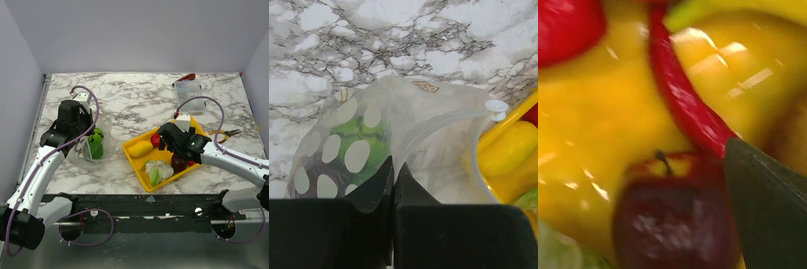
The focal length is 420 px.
What depth does the camera see point (644, 233) at in cm?
=> 19.2cm
Distance of point (743, 154) from the lens in cm?
=> 13.3cm
distance camera point (667, 126)
Give it in cm.
=> 26.0cm
Camera-to-point (622, 264) range in cm?
=> 21.1cm
Can you measure point (767, 82) to point (728, 229) in cm?
=> 11.2cm
Find how much deeper point (767, 82) is than point (728, 229) in this image. Give it in cm.
=> 7.8cm
If you measured straight from point (743, 154) to point (644, 233) with a ruler, what would you get in cm?
=> 7.8cm
Could you check if point (636, 233) is closer to the camera than 50cm? Yes or no?
=> Yes
